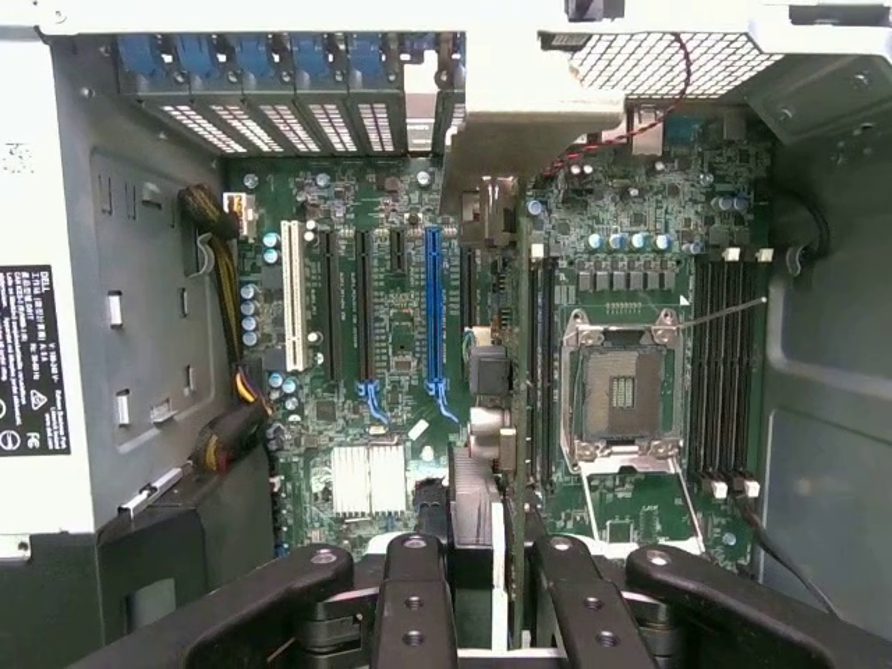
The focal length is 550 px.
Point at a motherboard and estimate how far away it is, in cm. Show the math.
Location: (413, 337)
Edges: (243, 325), (762, 343)
Span in pixels = sqrt((762 - 243)**2 + (343 - 325)**2) = 519 px
Real span ~ 31.7 cm
Distance from the camera = focal length * real span / span in pixels = 550 * 31.7 / 519 = 33.6 cm
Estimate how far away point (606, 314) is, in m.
0.333
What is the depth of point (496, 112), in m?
0.080
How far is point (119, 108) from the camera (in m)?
0.210
